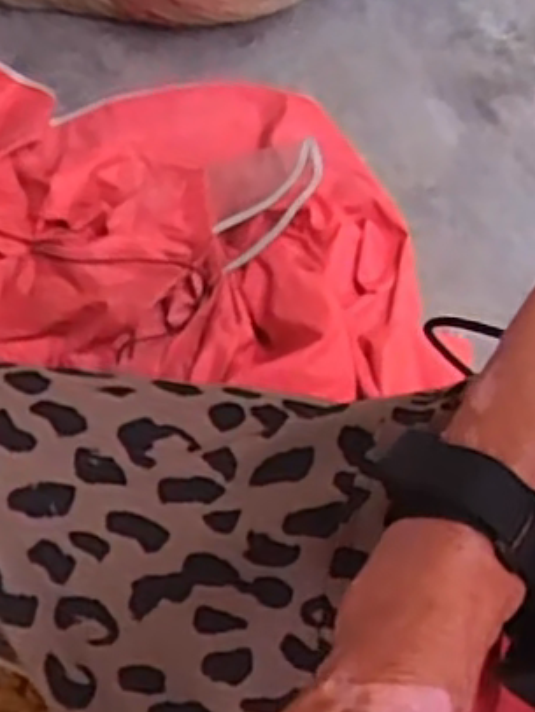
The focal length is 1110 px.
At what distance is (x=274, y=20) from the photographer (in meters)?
1.18

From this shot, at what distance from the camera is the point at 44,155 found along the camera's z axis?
3.625 ft

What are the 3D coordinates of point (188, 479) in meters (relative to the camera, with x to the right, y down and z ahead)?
(-0.033, 0.053, 0.479)

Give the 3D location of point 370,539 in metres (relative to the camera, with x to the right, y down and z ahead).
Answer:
(0.044, 0.077, 0.462)

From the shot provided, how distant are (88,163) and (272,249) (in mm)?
196

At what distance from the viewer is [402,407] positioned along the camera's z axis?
0.51 m

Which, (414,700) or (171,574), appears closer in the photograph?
(414,700)

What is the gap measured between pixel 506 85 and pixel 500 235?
7.07 inches

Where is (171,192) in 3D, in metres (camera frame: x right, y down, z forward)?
(-0.089, -0.154, 1.062)

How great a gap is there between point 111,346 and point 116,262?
74 mm

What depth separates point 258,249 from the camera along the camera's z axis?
105.1 centimetres

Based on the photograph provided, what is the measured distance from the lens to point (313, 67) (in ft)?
3.77

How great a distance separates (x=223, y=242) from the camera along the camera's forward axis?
41.42 inches

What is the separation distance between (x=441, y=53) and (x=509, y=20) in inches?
3.38

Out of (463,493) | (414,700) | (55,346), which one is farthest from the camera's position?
(55,346)

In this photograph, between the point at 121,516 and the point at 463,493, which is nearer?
the point at 463,493

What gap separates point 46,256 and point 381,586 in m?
0.70

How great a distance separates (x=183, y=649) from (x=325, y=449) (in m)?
0.10

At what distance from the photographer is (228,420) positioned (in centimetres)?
50.1

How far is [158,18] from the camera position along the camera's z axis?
114.2 centimetres

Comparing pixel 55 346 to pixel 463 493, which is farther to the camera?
pixel 55 346

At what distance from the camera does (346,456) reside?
48.4 cm

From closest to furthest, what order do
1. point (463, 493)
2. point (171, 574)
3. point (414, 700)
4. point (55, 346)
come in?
point (414, 700) < point (463, 493) < point (171, 574) < point (55, 346)
